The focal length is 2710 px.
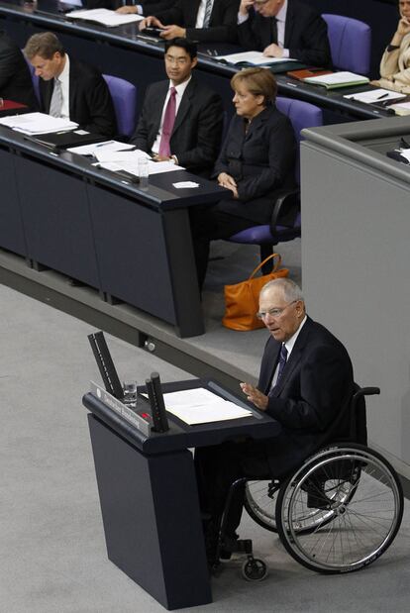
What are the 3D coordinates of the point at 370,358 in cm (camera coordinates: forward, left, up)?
(1132, -69, -22)

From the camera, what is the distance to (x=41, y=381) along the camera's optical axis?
546 inches

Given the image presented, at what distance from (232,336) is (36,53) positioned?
337 cm

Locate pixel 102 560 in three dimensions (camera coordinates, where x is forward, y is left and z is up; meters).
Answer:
(10.45, 0.39, -0.98)

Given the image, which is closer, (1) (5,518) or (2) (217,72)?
(1) (5,518)

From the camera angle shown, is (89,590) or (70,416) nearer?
(89,590)

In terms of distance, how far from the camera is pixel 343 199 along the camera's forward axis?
1132 cm

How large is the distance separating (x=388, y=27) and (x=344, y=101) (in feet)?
13.7

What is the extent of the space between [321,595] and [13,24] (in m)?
12.1

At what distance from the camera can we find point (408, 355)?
35.5 ft

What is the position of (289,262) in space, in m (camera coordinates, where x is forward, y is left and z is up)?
(15.89, -0.50, 0.26)

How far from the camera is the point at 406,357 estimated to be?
35.6 ft

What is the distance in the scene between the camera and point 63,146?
15.2m

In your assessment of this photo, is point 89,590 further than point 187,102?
No

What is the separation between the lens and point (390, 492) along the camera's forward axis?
37.1 feet

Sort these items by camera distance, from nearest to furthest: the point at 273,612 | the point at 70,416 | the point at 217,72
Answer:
the point at 273,612, the point at 70,416, the point at 217,72

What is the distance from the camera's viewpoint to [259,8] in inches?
697

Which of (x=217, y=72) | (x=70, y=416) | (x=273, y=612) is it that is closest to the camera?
(x=273, y=612)

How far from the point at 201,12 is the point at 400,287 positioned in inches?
353

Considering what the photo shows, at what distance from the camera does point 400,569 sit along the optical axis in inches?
398

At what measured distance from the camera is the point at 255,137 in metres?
14.3

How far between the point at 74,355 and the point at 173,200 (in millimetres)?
1586

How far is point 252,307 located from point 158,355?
76 cm
